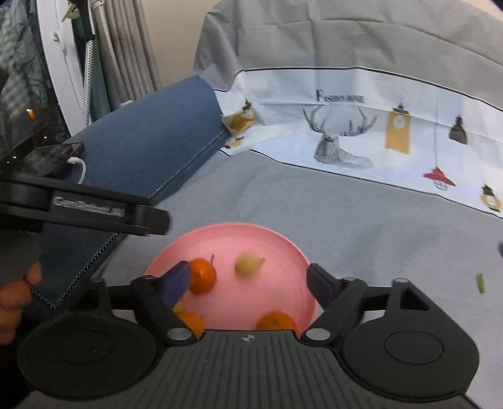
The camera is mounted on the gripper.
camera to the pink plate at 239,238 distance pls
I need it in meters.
approx. 0.31 m
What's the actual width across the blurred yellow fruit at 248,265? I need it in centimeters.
approx. 3 cm
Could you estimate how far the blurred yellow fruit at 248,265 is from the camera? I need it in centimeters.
approx. 28 cm
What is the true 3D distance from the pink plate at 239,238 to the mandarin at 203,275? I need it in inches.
approx. 3 in
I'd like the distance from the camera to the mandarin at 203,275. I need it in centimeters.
approx. 25 cm
